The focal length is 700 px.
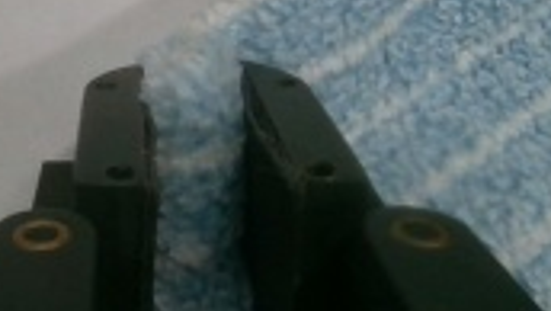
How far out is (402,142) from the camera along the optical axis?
0.102 meters

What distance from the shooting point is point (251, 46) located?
0.317ft

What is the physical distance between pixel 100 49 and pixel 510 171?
0.067m

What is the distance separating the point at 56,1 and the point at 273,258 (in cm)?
6.6

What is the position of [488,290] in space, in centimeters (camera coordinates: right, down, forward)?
(1.7, 1.1, 6.5)

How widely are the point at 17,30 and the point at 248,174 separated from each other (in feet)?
0.176

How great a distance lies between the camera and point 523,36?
0.113 meters

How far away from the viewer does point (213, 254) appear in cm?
8.9

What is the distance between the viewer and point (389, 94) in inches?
4.05

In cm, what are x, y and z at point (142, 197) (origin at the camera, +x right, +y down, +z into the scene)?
(-1.4, 0.4, 7.3)

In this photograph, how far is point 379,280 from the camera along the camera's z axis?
0.068 metres

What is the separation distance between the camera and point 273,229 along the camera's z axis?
8.0 cm

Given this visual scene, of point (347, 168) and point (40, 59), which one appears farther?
point (40, 59)

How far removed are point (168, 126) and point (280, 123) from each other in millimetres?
15

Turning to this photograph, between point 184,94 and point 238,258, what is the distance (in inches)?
0.85

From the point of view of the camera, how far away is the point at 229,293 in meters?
0.090

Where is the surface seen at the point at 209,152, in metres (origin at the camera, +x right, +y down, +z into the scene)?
(-0.008, 0.000, 0.088)

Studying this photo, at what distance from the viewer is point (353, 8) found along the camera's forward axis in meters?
0.102

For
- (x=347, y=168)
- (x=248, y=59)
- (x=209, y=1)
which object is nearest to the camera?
(x=347, y=168)

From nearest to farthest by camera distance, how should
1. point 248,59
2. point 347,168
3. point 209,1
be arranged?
point 347,168
point 248,59
point 209,1

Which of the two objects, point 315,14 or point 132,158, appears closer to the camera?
point 132,158

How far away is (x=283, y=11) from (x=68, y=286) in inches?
2.07

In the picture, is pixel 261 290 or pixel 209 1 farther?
pixel 209 1
